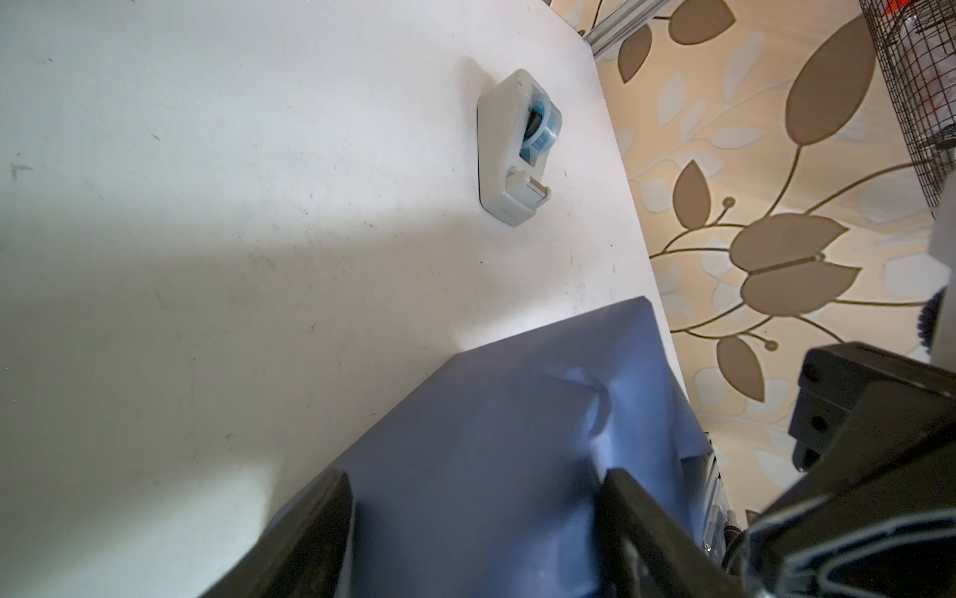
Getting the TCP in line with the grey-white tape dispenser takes 30 mm to the right and 65 mm up.
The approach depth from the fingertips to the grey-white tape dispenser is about 236 mm.
